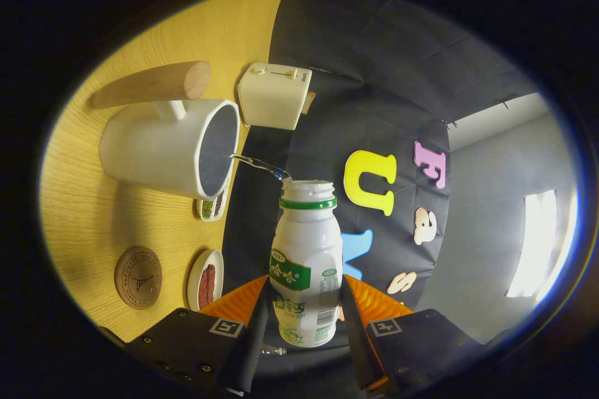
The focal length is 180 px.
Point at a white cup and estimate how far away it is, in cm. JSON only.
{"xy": [168, 141], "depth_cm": 7.4}
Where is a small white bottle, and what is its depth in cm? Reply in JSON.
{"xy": [305, 256], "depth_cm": 10.3}
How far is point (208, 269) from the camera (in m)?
0.34
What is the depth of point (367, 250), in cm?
82.7
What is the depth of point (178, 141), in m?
0.08
